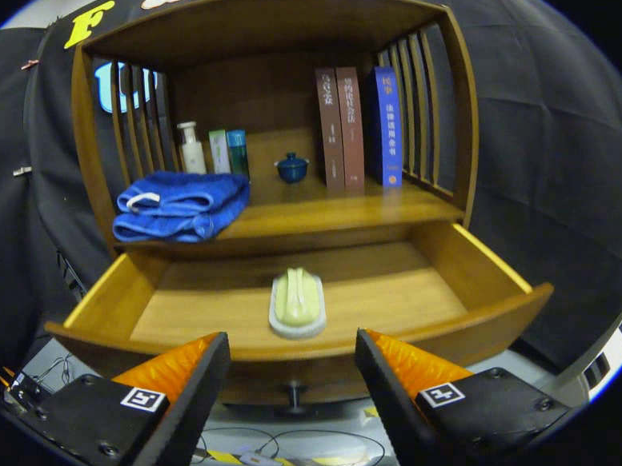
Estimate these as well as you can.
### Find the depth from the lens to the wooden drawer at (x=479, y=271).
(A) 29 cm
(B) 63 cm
(A)

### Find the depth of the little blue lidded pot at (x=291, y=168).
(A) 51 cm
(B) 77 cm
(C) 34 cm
(A)

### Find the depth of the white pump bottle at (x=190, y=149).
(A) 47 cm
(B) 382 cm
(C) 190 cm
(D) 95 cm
(A)

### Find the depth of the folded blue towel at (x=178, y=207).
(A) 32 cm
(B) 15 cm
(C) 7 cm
(A)

